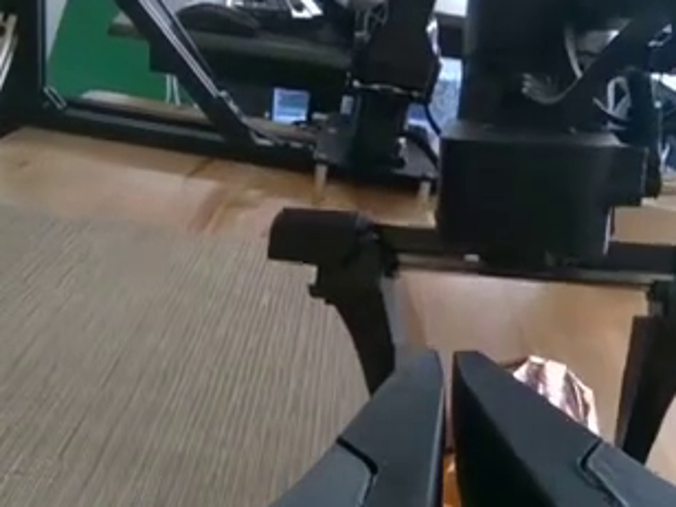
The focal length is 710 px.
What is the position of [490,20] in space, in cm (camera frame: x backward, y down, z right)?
(-20.4, -6.7, 4.4)

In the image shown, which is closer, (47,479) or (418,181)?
(47,479)

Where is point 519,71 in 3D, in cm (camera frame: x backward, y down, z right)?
(-21.4, -5.5, 5.5)

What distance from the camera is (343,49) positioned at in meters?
1.037

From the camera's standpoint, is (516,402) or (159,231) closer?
(516,402)

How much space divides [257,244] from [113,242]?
109mm

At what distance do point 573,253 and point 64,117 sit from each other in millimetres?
683

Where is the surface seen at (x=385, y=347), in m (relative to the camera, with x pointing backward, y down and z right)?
(-0.281, 0.037, 0.019)

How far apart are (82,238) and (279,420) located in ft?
0.837

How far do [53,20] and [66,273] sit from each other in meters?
0.378

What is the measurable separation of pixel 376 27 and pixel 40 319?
1.283ft

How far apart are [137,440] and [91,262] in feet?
0.653

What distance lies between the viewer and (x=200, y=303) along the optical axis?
1.563ft

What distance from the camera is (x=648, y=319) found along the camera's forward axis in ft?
0.772

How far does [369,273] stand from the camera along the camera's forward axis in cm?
26.7

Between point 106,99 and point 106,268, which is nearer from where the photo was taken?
point 106,268

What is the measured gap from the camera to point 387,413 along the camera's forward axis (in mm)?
81

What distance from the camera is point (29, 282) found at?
1.543 feet

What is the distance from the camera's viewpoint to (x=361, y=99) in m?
0.727

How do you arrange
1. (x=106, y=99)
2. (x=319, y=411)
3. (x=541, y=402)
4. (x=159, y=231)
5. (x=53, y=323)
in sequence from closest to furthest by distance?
(x=541, y=402) → (x=319, y=411) → (x=53, y=323) → (x=159, y=231) → (x=106, y=99)

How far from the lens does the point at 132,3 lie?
697mm

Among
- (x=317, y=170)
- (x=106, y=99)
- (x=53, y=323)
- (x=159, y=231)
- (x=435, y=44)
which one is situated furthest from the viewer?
(x=106, y=99)

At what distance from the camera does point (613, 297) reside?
0.579 metres
